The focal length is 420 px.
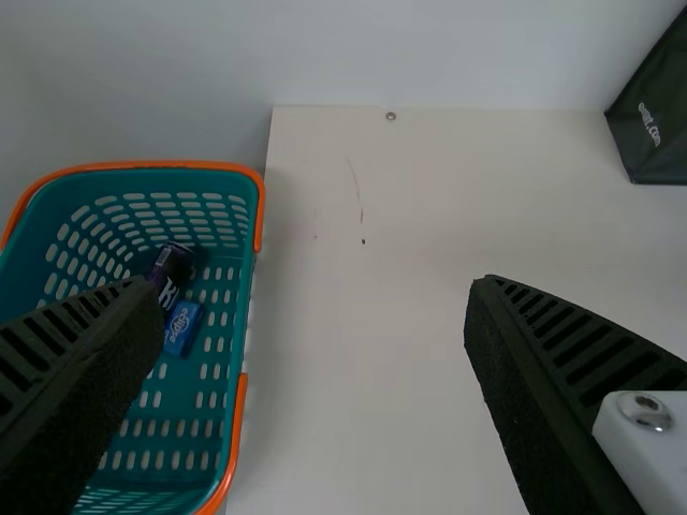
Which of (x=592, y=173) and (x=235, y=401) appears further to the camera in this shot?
(x=592, y=173)

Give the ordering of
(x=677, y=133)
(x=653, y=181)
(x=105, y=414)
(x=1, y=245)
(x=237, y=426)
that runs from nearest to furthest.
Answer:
1. (x=105, y=414)
2. (x=237, y=426)
3. (x=1, y=245)
4. (x=677, y=133)
5. (x=653, y=181)

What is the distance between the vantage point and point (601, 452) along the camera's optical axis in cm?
6.4

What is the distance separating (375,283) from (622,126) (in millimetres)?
408

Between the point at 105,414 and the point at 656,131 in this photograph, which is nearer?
the point at 105,414

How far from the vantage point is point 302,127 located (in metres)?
0.582

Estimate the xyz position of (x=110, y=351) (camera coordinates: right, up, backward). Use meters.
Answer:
(-0.049, -0.021, -0.088)

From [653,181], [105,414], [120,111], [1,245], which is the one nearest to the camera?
[105,414]

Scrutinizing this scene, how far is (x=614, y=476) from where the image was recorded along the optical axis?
60mm

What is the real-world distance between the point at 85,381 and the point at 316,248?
419 mm

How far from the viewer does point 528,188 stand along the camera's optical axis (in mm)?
537

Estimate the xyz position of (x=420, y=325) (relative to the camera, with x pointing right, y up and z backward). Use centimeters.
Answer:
(8.3, -8.1, -45.4)

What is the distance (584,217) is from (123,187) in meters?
0.576

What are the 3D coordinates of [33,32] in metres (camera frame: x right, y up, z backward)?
(-0.376, 0.265, -0.504)

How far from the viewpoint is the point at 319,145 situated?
56.7 cm

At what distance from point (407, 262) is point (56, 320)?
0.420 metres

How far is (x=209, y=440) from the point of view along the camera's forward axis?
52.4 cm

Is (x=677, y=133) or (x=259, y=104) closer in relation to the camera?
(x=677, y=133)

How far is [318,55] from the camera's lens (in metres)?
0.527

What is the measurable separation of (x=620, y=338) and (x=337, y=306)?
39.1cm

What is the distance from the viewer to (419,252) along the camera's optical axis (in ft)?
1.622

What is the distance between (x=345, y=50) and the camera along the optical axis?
521mm

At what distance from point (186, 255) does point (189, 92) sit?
0.750 feet
